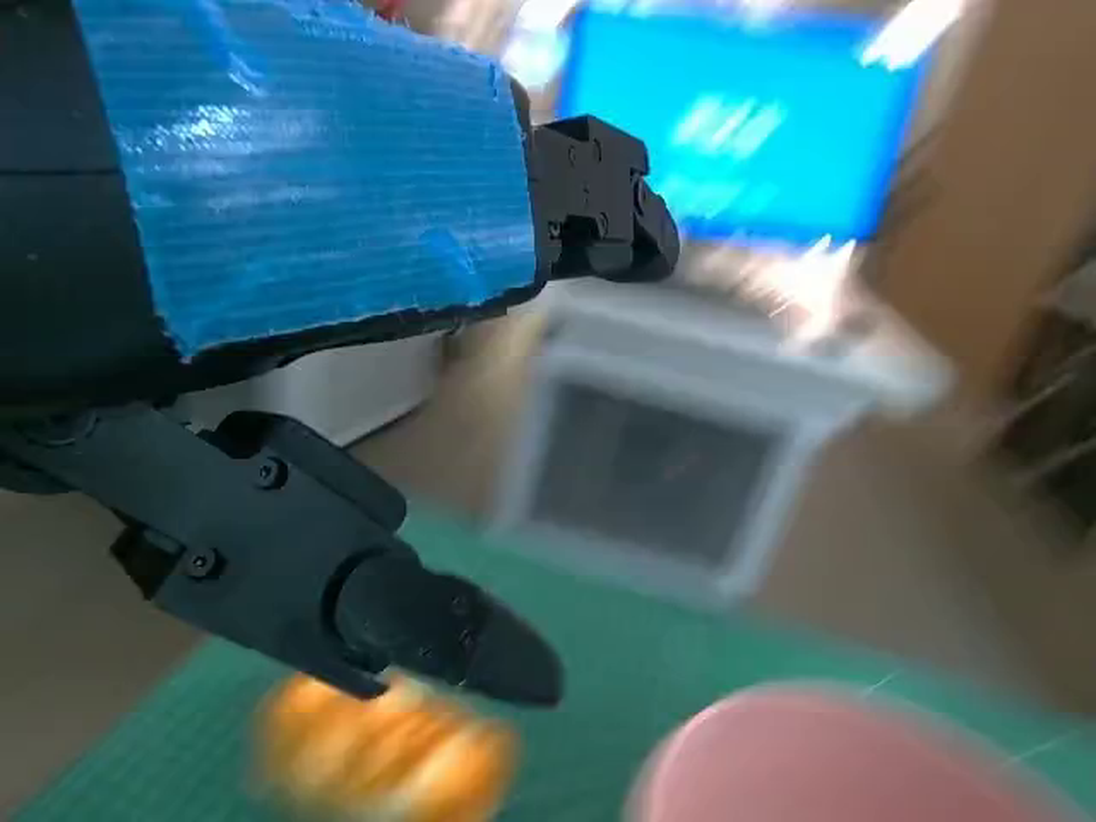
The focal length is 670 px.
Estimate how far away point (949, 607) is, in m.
1.73
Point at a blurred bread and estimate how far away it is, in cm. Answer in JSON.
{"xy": [387, 747], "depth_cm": 28.8}
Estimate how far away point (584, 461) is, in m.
1.32
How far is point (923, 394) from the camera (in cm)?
107.1
